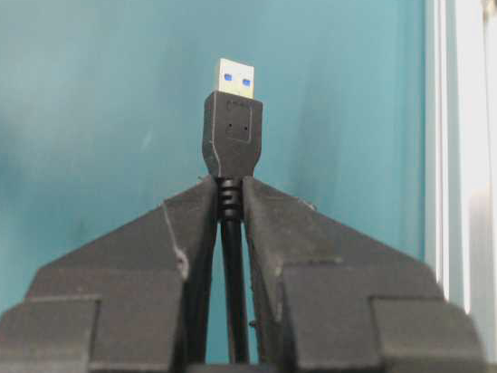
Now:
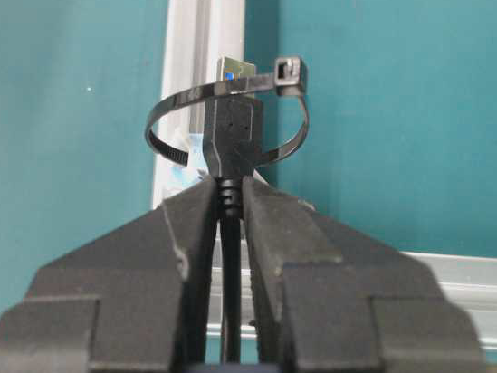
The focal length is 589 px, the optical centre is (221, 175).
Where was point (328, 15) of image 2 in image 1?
out of view
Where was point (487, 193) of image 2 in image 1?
out of view
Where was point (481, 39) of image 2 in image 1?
out of view
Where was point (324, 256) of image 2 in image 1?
on the gripper
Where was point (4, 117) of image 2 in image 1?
out of view
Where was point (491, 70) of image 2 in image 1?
out of view
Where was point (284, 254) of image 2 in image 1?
on the gripper
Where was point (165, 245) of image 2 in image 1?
on the gripper
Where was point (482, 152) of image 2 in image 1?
out of view
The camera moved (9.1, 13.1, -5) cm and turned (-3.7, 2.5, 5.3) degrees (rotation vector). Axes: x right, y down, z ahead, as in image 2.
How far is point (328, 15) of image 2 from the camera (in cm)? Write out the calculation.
In image 1: out of view, so can't triangulate
Depth by eye: about 27.7 cm
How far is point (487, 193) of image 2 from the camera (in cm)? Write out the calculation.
In image 1: out of view, so can't triangulate
Depth by eye: about 25.7 cm
